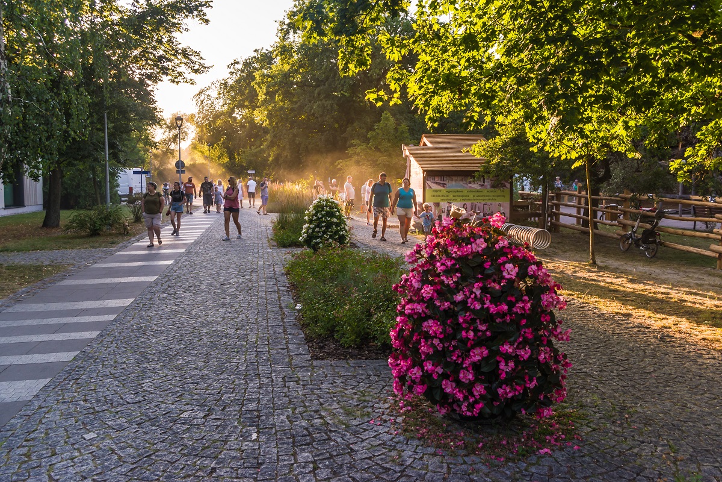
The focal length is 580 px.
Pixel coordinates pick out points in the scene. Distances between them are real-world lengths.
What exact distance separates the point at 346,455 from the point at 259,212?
87.6 ft

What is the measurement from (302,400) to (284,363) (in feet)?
3.24

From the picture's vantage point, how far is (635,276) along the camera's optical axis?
38.0 ft

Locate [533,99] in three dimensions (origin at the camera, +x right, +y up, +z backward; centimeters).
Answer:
(245, 201, -827)

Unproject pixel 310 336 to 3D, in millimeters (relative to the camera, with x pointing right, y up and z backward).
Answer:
(-562, -1054, -6457)

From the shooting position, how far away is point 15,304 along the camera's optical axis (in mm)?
8633

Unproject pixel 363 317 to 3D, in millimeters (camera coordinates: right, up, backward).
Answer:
(29, -807, -6195)

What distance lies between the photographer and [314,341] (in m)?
6.27

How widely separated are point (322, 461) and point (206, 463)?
2.35ft

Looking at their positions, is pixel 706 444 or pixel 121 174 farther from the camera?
pixel 121 174

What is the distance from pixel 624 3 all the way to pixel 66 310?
26.6ft

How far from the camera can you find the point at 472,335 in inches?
148

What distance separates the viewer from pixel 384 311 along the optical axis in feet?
20.4

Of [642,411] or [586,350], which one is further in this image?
[586,350]

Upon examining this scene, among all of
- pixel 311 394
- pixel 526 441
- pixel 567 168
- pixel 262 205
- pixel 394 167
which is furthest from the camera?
pixel 394 167

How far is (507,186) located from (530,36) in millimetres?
13123

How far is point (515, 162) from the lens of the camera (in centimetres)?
1741

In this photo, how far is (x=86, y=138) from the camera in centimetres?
1487

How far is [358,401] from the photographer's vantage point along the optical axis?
15.0 feet

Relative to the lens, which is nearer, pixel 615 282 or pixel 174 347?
pixel 174 347

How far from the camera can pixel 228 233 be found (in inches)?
652

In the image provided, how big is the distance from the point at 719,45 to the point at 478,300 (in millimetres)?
4876

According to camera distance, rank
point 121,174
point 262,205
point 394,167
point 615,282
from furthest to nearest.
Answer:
point 121,174
point 394,167
point 262,205
point 615,282
